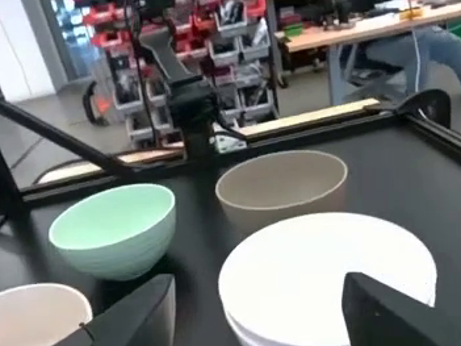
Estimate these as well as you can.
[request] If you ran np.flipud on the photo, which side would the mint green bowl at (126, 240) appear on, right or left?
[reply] left
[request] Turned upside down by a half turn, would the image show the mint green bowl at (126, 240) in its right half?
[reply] yes
